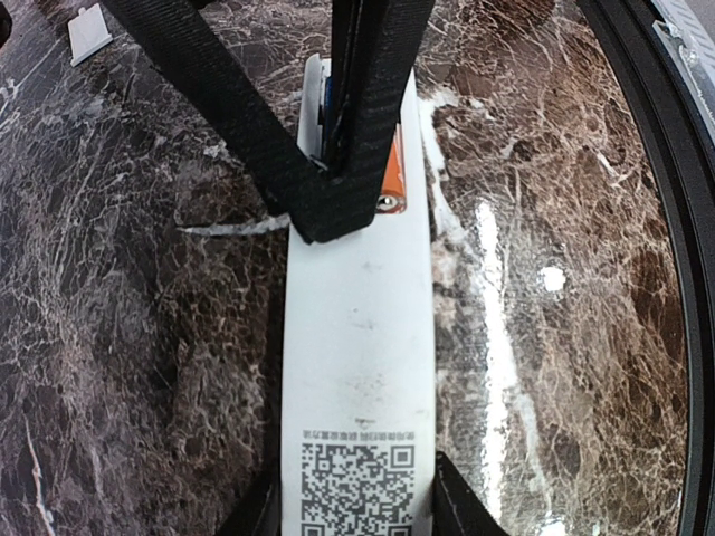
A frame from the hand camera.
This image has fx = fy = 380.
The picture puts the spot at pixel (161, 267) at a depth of 11.5 cm.
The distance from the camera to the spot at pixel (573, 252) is 11.2 cm.
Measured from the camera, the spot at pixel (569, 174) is 12.1 cm away.
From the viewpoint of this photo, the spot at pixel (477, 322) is 10.7 cm away.
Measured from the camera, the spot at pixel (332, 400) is 8.2 cm away.
